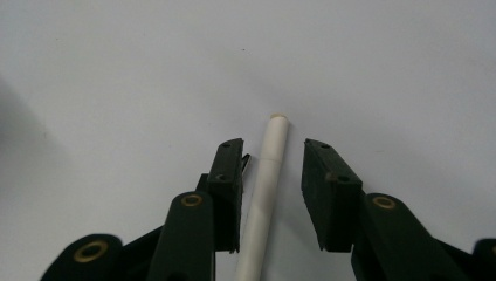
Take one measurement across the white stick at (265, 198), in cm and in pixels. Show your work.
Physical span ≈ 1.1 cm
Endpoints: (253, 196), (273, 200)
Span in the image = √((273 - 253)² + (200 - 196)²) = 20 px
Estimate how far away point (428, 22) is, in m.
0.176
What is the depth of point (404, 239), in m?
0.055
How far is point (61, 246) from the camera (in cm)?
14.1
